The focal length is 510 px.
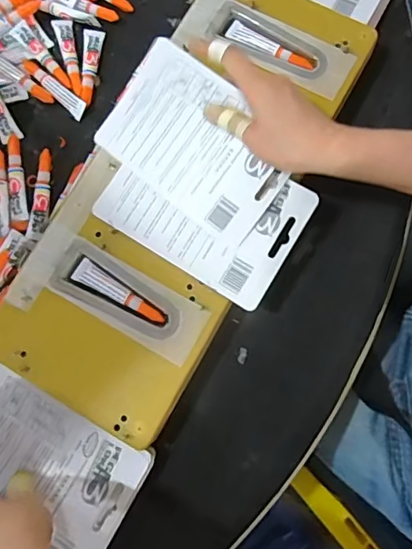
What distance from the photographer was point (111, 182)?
44.7 centimetres

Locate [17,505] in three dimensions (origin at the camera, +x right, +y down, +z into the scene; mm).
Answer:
(-122, 147, 366)

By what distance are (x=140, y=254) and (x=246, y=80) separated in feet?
0.563

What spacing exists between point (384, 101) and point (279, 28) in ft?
0.411

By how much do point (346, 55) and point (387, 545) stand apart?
496mm

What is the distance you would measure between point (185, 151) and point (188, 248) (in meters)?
0.084

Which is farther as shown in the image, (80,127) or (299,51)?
(80,127)

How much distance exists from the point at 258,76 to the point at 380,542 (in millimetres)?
488

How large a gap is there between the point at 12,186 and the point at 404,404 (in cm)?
42.4

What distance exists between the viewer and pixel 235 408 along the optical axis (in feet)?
1.488

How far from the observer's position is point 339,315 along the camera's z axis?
1.541ft

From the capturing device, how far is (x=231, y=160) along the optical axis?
0.414 m

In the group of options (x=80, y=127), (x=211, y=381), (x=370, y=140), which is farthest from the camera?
(x=80, y=127)

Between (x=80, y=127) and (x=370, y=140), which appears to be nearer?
(x=370, y=140)

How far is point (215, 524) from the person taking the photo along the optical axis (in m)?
0.446

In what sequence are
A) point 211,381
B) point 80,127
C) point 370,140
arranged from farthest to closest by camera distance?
1. point 80,127
2. point 211,381
3. point 370,140

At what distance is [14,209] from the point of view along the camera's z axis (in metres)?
0.491

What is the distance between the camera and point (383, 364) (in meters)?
0.502

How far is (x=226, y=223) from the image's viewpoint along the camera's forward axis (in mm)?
423

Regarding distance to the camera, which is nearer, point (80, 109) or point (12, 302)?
point (12, 302)

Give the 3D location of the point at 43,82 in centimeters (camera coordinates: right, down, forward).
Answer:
(-16.5, -19.9, 50.3)

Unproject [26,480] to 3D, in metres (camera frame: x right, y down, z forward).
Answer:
(-0.138, 0.154, 0.430)

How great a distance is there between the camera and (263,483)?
445mm
